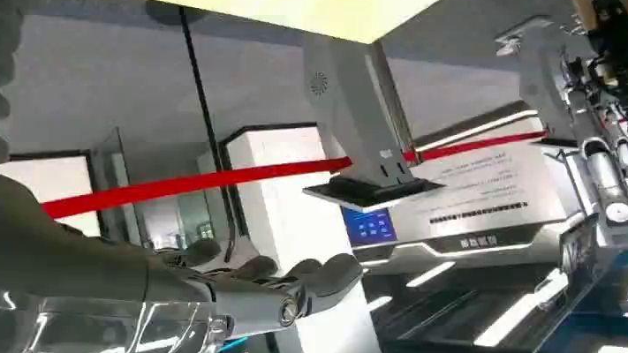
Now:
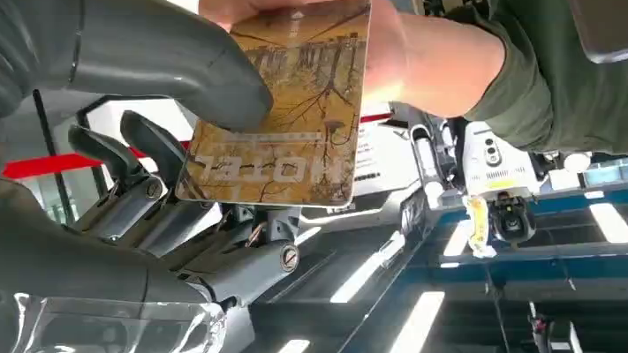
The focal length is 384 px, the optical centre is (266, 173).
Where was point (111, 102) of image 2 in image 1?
[249, 134]
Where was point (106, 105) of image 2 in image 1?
[244, 136]
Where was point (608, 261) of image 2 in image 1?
out of view
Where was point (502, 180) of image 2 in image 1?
out of view
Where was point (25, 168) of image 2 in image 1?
[208, 180]
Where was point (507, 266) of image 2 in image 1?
out of view
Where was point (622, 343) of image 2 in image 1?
out of view
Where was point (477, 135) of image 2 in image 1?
out of view
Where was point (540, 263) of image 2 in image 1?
out of view
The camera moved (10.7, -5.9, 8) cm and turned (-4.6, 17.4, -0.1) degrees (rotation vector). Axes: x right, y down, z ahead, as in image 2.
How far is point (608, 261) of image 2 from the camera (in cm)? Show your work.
In image 1: out of view, so can't triangulate
Depth ≈ 334.5 cm
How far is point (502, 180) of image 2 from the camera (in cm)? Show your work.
In image 1: out of view, so can't triangulate
Depth ≈ 168.1 cm
